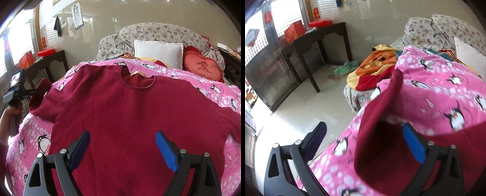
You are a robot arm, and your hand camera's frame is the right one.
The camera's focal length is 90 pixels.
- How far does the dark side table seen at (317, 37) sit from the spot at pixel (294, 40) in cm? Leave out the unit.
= 31.9
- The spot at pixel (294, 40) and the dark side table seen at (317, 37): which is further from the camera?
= dark side table seen at (317, 37)
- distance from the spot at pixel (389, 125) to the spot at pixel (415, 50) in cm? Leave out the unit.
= 31.9
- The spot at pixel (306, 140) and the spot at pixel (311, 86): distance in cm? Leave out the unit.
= 159.8
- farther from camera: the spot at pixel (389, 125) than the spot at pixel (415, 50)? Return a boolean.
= False
